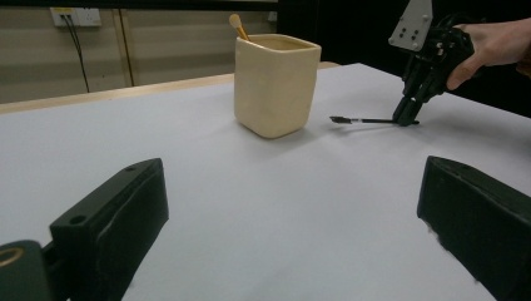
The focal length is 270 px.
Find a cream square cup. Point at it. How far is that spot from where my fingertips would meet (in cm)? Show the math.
Where the fingertips would meet: at (289, 168), depth ≈ 11.4 cm
Cream square cup: at (277, 59), depth ≈ 28.4 cm
Forward = object depth - fingertip depth = 28.4 - 11.4 = 17.0 cm
Right of the fingertips ≈ 0.2 cm
Down from the fingertips ≈ -10.2 cm
Straight-line distance = √(forward² + right² + down²) = √(17.0² + 0.2² + (-10.2)²) = 19.8 cm
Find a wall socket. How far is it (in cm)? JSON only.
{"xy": [83, 15], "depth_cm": 113.7}
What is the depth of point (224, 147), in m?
0.32
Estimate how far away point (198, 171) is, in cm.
28.1
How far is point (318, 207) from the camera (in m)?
0.25
